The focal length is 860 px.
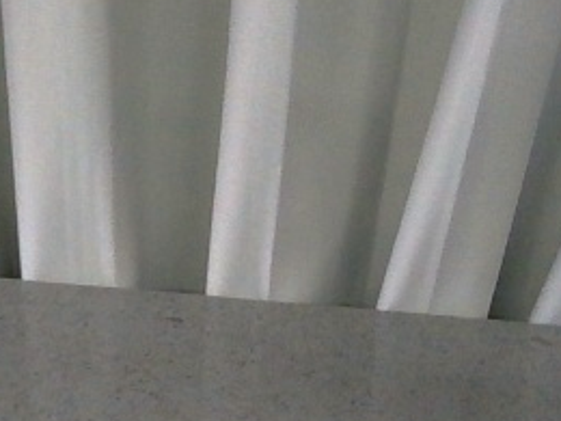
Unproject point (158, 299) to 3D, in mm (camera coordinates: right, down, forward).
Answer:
(-96, 70, 673)

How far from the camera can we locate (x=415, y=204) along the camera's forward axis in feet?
2.09

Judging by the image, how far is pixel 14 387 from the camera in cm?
55.2

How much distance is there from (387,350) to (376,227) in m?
0.10

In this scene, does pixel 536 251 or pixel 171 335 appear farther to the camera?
pixel 536 251

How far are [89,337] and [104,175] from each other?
0.12 meters

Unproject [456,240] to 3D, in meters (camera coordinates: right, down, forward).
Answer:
(0.127, 0.024, 0.648)

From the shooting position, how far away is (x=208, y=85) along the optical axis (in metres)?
0.63

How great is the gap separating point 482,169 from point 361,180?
0.295 ft

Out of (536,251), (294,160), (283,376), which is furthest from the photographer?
(536,251)

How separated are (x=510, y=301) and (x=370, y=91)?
0.21 m

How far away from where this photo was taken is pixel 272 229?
65.6cm

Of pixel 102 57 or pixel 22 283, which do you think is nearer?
pixel 102 57

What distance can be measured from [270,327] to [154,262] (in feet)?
0.38

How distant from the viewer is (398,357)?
24.61 inches

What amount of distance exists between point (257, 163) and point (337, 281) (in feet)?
0.43

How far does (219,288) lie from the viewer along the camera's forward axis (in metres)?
0.69

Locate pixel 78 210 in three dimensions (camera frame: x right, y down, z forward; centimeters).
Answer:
(-15.4, 0.0, 65.1)

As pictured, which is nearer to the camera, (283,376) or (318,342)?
(283,376)

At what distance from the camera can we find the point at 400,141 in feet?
2.12

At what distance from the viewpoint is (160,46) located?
24.38 inches

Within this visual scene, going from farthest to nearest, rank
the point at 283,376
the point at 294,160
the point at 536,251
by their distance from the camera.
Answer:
the point at 536,251 > the point at 294,160 > the point at 283,376

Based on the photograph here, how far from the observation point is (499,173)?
622 mm
